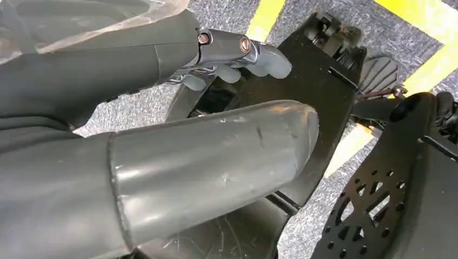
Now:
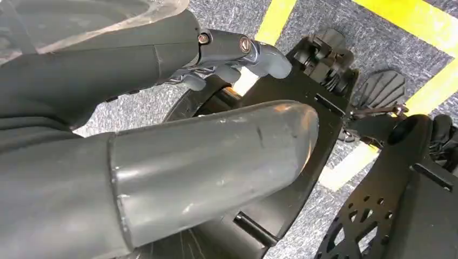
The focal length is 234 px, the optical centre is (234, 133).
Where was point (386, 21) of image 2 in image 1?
[382, 8]
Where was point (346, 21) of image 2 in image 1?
[342, 7]
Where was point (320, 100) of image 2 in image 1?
[333, 73]
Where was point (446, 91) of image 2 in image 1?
[435, 77]
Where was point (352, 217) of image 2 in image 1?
[360, 191]
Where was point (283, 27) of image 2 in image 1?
[279, 12]
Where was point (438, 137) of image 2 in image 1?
[442, 112]
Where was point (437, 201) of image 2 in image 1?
[446, 170]
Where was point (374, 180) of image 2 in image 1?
[380, 155]
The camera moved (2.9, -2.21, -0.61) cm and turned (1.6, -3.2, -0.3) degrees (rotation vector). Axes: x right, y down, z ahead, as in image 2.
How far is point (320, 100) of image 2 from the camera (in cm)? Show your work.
In image 1: (333, 73)
Lens distortion: small
Corrected for the turn = (333, 73) rotated by (-1.6, 3.2, 0.3) degrees = (348, 79)
Shift in x = 348 - 320 = 28 px
Pixels from centre = 348 - 234 = 114 px
Depth = (focal length * move right - pixels from centre * move ahead) / shift = (234 * 2.9 - 114 * (-0.61)) / 28 = (678.6 - (-69.54)) / 28 = 748.14 / 28 = 26.7 cm
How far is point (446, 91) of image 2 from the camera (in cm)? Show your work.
In image 1: (435, 77)
Lens distortion: small
Corrected for the turn = (435, 77) rotated by (-1.6, 3.2, 0.3) degrees = (458, 82)
Shift in x = 458 - 446 = 12 px
Pixels from centre = 458 - 234 = 224 px
Depth = (focal length * move right - pixels from centre * move ahead) / shift = (234 * 2.9 - 224 * (-0.61)) / 12 = (678.6 - (-136.64)) / 12 = 815.24 / 12 = 67.9 cm
